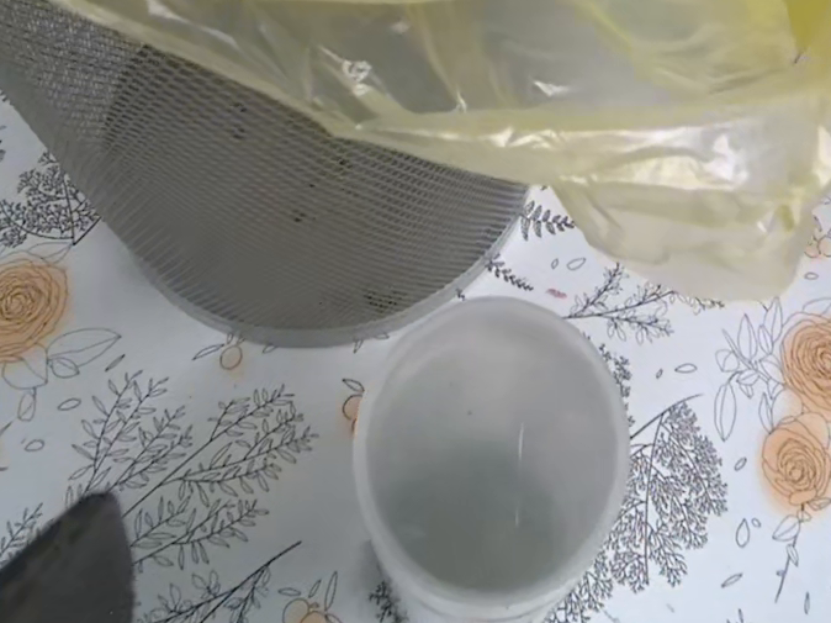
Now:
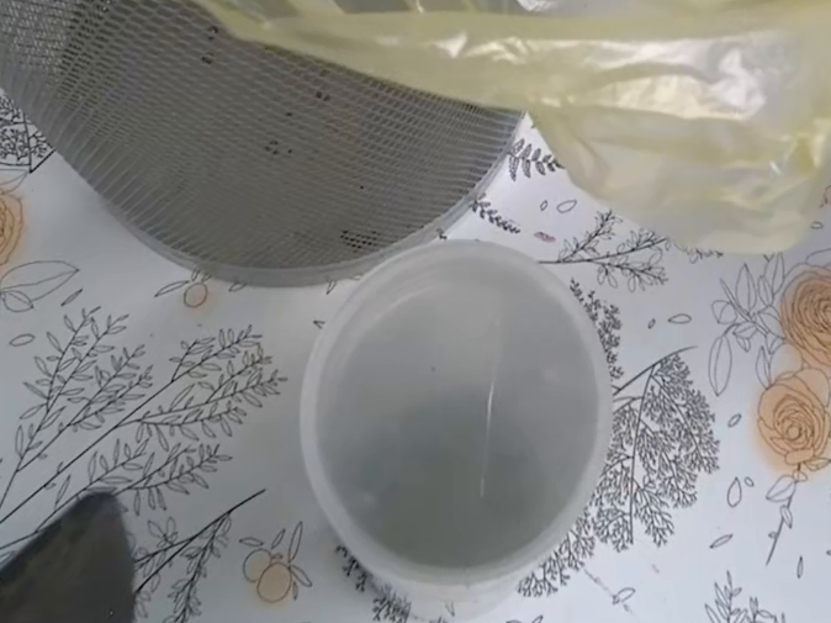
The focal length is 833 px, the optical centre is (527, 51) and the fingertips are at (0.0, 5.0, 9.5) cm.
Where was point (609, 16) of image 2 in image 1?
[619, 103]
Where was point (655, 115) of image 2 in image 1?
[661, 187]
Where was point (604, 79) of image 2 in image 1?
[621, 161]
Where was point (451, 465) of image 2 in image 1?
[485, 506]
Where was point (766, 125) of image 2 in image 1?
[750, 193]
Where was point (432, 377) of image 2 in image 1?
[466, 425]
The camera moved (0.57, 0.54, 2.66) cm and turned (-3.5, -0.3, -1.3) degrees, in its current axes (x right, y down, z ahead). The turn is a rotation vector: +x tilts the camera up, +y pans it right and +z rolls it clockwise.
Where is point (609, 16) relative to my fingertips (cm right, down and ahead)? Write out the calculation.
Match in image 1: (619, 103)
Lens distortion: small, but non-square pixels can throw off triangulation
Estimated depth ≈ 11.9 cm
Right of the camera = (x - centre x) * depth / focal length = (609 - 527) * 11.9 / 833 = 1.2 cm
Down from the camera = (y - centre y) * depth / focal length = (16 - 51) * 11.9 / 833 = -0.5 cm
Offset = (right, down, depth) - fingertips = (1.2, -0.5, 11.9) - (0.0, 5.0, 9.5) = (1.2, -5.5, 2.4) cm
Between the fingers? no
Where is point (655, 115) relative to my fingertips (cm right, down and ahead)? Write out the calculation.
Match in image 1: (661, 187)
Lens distortion: small, but non-square pixels can throw off triangulation
Estimated depth ≈ 11.7 cm
Right of the camera = (x - centre x) * depth / focal length = (655 - 527) * 11.7 / 833 = 1.8 cm
Down from the camera = (y - centre y) * depth / focal length = (115 - 51) * 11.7 / 833 = 0.9 cm
Offset = (right, down, depth) - fingertips = (1.8, 0.9, 11.7) - (0.0, 5.0, 9.5) = (1.8, -4.1, 2.2) cm
Between the fingers? no
